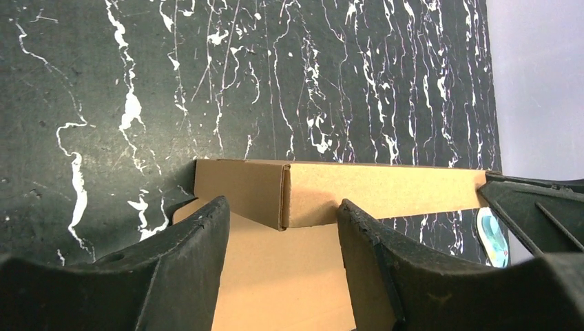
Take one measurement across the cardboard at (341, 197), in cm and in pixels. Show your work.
Actual span ≈ 22.8 cm
Edges: (195, 192), (485, 203)
Span in the image = √((485 − 195)² + (203 − 192)²) = 290 px
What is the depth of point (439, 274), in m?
0.051
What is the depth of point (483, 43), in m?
0.624
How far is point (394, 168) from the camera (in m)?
0.179
